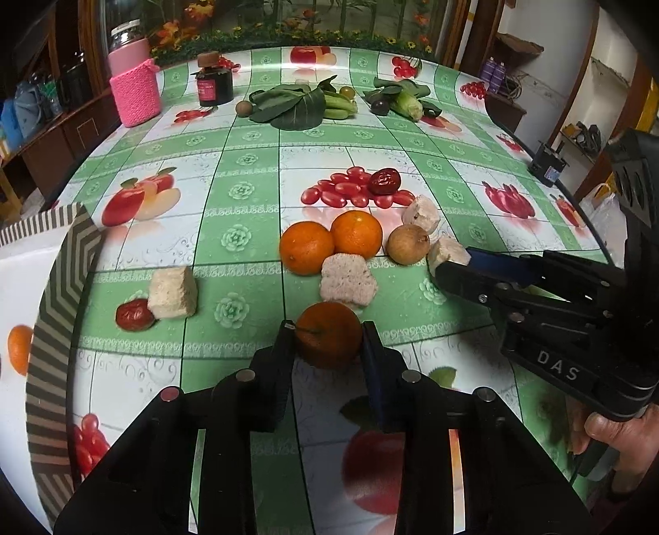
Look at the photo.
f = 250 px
How far apart, point to point, are the bright orange located at (305, 244) and the mandarin located at (328, 333)? I need it in mm.

53 mm

Would a 16 mm slot accommodate the bright orange located at (305, 244) widthwise? Yes or no?

No

The mandarin located at (328, 333): how wide? I need it in mm.

28 mm

